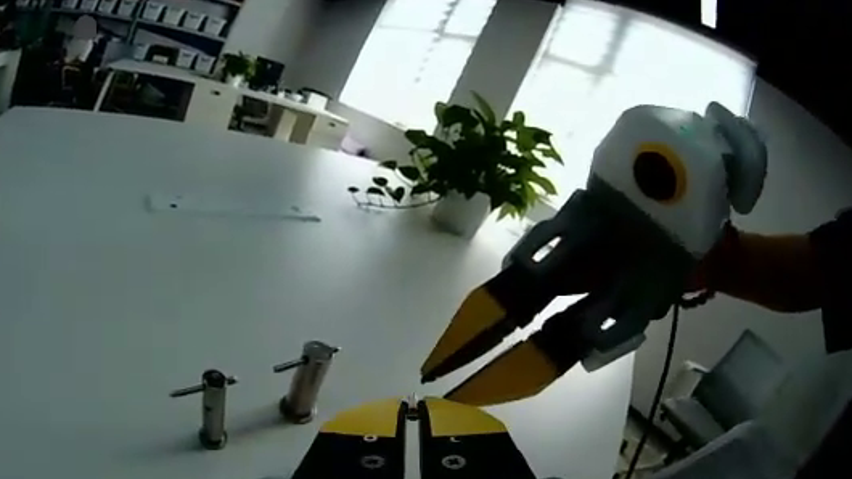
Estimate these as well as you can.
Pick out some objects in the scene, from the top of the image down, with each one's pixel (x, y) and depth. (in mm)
- green potted plant: [238, 68]; 2543 mm
- white desk: [209, 102]; 2189 mm
- green potted plant: [476, 164]; 783 mm
- metal cylinder with lever: [213, 386]; 143 mm
- metal cylinder with lever: [298, 405]; 211 mm

